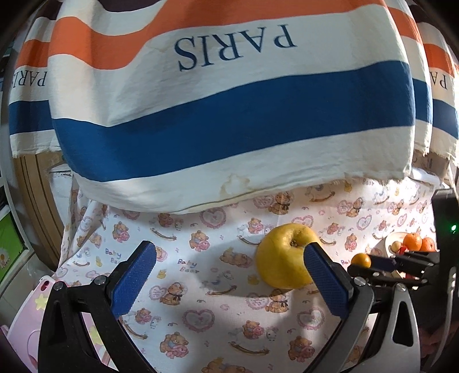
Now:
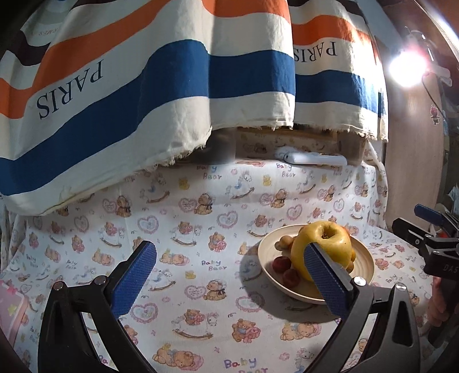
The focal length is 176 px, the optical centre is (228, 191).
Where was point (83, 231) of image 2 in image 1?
[213, 227]
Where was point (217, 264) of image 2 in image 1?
hidden
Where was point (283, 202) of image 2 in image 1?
[399, 210]
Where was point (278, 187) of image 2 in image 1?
[401, 198]
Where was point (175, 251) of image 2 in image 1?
hidden
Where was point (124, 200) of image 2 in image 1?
[285, 196]
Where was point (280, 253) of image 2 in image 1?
[392, 255]
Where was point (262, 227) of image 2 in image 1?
[381, 231]
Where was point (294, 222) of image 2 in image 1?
[399, 228]
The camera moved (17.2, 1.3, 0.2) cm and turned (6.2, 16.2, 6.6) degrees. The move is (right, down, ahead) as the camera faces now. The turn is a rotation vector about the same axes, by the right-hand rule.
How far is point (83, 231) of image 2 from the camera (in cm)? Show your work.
In image 1: (213, 227)
Lens distortion: too large to triangulate
Estimated depth ≈ 22.5 cm
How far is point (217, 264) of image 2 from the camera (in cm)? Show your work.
In image 1: hidden, so can't triangulate
Estimated depth ≈ 25.9 cm
